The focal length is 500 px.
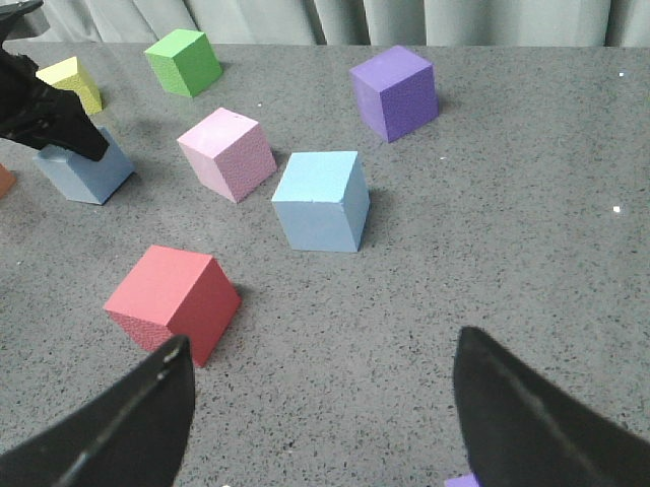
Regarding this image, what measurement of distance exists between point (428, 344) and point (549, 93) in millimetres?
301

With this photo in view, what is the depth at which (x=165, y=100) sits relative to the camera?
0.68 meters

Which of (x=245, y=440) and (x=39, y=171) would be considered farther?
(x=39, y=171)

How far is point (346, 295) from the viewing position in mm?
388

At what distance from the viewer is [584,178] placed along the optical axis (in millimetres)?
411

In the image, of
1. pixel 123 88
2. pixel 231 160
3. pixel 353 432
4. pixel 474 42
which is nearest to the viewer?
pixel 353 432

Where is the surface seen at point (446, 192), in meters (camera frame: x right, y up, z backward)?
(0.109, 0.034, -0.438)

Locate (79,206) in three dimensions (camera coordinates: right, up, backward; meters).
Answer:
(-0.269, 0.028, -0.560)

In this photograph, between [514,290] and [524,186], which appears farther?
[524,186]

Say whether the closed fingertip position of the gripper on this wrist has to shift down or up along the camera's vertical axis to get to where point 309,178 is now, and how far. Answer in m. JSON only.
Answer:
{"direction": "up", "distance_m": 0.075}

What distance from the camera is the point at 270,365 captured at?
1.191 ft

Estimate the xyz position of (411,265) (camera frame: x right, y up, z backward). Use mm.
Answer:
(71, -26, -393)

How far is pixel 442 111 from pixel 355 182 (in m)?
0.17

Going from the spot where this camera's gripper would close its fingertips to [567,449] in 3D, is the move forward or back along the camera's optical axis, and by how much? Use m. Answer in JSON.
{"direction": "back", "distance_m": 0.049}

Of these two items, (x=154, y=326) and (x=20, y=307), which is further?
(x=20, y=307)

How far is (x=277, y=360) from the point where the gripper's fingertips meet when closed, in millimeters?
258

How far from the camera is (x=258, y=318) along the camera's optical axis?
394mm

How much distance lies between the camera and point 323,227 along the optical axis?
0.40m

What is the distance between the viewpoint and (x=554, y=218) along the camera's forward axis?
1.284 ft

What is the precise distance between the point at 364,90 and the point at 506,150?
0.15 m

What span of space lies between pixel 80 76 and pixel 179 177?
24.8 cm

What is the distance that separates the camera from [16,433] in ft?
1.24

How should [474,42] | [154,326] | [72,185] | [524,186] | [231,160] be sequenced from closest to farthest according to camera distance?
[154,326] → [524,186] → [231,160] → [72,185] → [474,42]

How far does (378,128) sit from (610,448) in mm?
460

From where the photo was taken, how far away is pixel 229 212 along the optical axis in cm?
49.1

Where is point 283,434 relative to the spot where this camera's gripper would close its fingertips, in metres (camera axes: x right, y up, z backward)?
(-0.028, -0.100, -0.209)

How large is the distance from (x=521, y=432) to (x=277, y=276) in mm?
345
